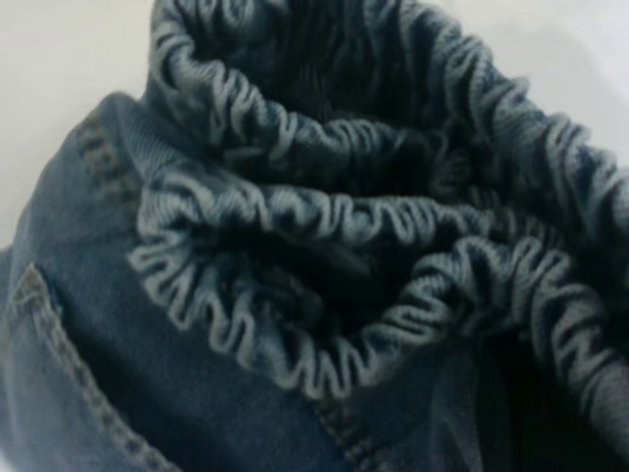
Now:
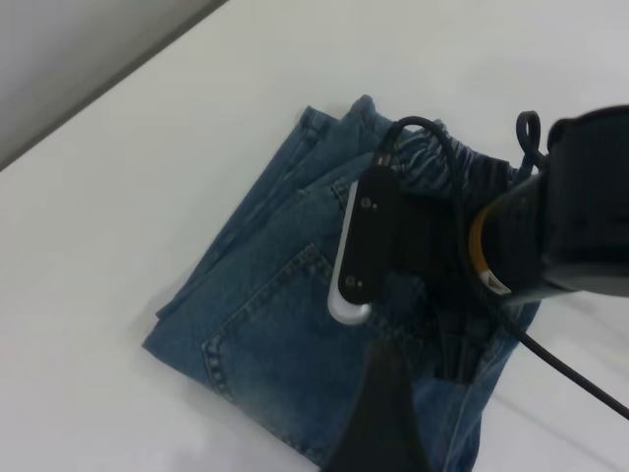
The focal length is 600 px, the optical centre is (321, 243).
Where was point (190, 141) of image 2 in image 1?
out of view
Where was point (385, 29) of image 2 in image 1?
out of view
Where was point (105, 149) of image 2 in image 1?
out of view
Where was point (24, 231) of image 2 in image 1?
out of view
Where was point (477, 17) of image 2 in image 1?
out of view
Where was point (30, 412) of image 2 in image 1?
out of view
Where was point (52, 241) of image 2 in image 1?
out of view
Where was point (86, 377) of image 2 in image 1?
out of view
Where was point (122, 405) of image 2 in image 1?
out of view
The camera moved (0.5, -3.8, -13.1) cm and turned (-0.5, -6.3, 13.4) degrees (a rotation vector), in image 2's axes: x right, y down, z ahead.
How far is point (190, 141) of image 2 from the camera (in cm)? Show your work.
Match in image 1: out of view, so can't triangulate
Depth ≈ 47.9 cm
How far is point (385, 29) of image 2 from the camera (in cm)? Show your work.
Match in image 1: out of view, so can't triangulate
Depth ≈ 54.5 cm
